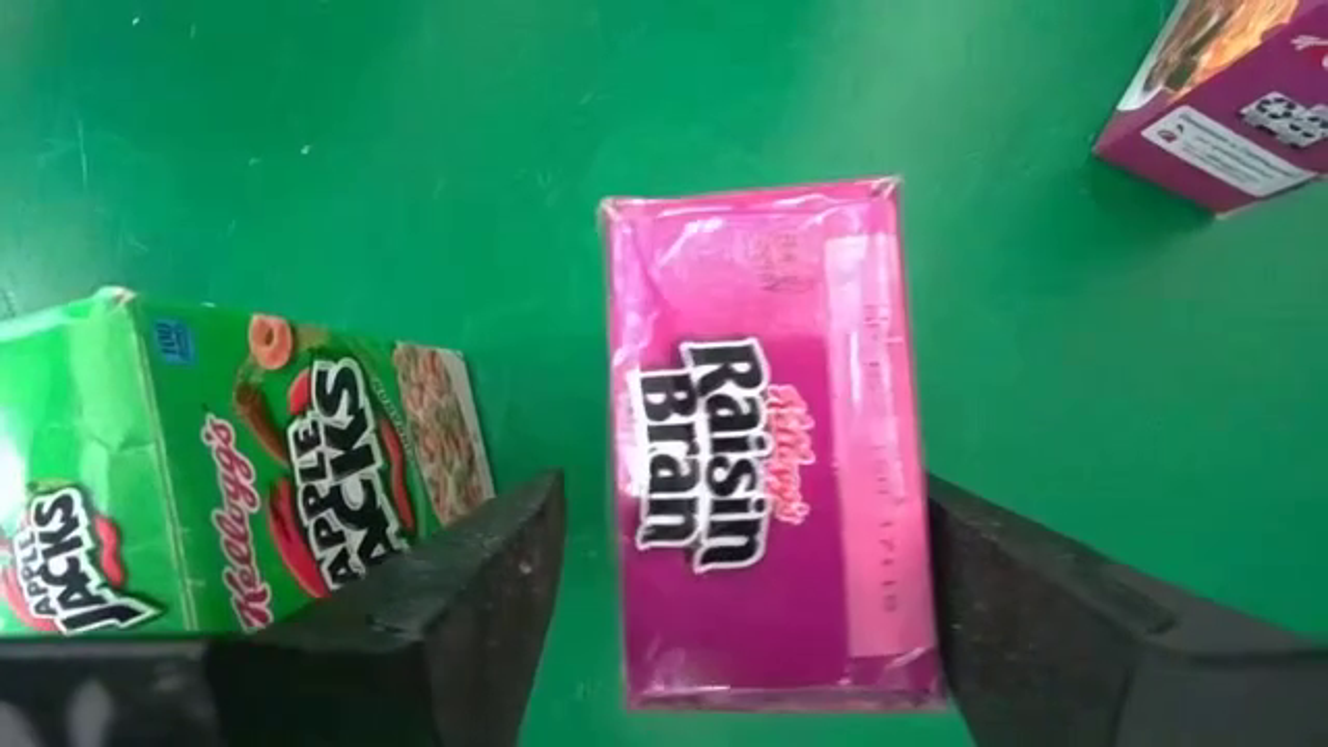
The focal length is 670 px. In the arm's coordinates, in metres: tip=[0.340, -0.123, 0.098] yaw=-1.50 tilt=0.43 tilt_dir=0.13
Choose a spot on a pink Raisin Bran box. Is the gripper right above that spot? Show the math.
Pink Raisin Bran box: at (758, 449)
Going straight down, the gripper lands at: (732, 496)
Error right in the picture ~ 0.002 m
Error up in the picture ~ 0.009 m
Picture right, in the arm's axes = (cos(yaw), sin(yaw)) = (cos(-1.50), sin(-1.50)) = (0.071, -0.997)
Picture up, in the arm's axes = (-sin(yaw), cos(yaw)) = (0.997, 0.071)
Move = error right * picture right + error up * picture up = 0.002 * (0.071, -0.997) + 0.009 * (0.997, 0.071) = (0.009, -0.001) m
New position = tip + move = (0.340, -0.123) + (0.009, -0.001) = (0.349, -0.124) m
Distance to move = sqrt(0.009**2 + (-0.001)**2) = 0.009 m
Lined up (within 0.02 m)? 0.009 < 0.02, so yes
